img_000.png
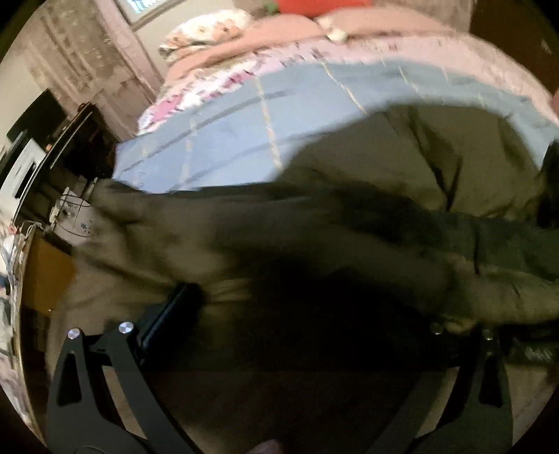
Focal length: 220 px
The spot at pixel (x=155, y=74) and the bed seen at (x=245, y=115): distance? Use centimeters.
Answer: 108.0 cm
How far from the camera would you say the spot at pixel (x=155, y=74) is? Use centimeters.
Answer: 88.3 cm
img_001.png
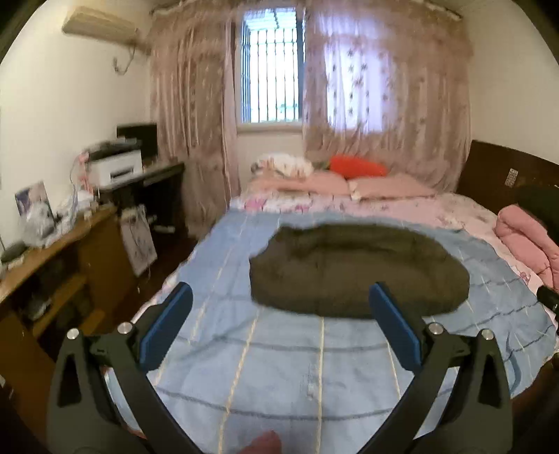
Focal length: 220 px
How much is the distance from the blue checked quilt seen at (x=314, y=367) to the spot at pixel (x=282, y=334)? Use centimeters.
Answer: 10.7 cm
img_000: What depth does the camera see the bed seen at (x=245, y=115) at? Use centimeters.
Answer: 36.1 cm
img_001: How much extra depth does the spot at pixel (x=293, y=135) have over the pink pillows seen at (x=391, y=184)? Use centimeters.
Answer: 27.5 cm
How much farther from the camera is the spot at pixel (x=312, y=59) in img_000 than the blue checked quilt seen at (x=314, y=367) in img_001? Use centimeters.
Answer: 10.8 cm
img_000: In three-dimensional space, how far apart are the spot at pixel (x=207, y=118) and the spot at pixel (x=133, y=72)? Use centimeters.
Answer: 98.9 cm
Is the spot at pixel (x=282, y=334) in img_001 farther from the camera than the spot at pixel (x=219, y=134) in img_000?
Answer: yes
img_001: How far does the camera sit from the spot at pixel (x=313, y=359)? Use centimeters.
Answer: 36.8 cm
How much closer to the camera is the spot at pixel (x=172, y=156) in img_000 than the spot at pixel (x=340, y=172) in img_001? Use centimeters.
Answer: 119.8 cm
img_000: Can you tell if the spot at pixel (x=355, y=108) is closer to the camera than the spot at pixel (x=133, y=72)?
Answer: yes
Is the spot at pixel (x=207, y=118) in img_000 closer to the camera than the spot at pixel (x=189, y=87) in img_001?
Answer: yes
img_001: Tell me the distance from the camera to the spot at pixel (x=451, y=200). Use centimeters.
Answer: 132.4 cm
